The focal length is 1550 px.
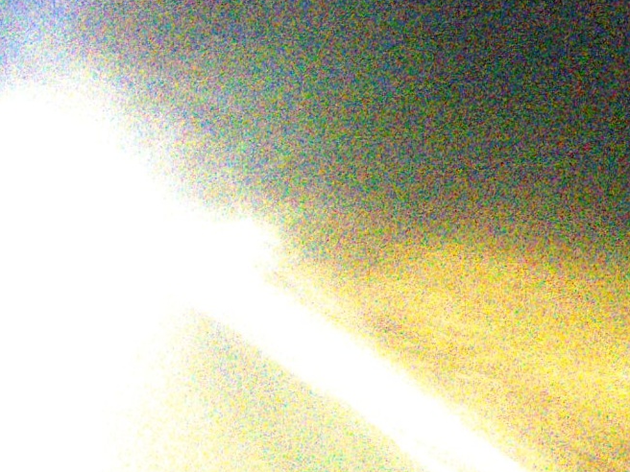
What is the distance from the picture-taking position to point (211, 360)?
1466cm

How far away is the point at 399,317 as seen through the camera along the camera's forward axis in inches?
738

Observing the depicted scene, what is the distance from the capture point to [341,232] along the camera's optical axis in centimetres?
3171

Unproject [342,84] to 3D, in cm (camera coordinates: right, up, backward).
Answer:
(84, 451, -4888)

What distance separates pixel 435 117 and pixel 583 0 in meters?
10.8

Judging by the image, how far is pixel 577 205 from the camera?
1783 cm

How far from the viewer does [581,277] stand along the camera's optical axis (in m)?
14.9

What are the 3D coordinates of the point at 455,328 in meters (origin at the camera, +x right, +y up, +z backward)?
(1.41, -0.89, -15.95)

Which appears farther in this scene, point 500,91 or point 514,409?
point 500,91

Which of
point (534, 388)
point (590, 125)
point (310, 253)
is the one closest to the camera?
point (534, 388)

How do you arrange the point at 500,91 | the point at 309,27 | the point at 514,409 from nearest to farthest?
the point at 514,409, the point at 500,91, the point at 309,27

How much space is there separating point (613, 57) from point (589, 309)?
8.88 m

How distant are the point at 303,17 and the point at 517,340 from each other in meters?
34.3

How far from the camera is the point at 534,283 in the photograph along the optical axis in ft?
52.7

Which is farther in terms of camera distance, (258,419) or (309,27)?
(309,27)

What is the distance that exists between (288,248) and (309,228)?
7.23 feet

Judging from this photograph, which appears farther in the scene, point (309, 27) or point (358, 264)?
point (309, 27)

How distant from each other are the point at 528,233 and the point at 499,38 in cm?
1213

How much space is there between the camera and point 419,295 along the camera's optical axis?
1932 cm

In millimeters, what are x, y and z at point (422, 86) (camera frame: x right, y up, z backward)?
(2597, 3498, -38398)

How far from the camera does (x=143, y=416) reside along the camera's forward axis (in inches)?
430

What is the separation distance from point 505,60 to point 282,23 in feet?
60.9

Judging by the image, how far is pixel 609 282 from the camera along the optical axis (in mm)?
13778
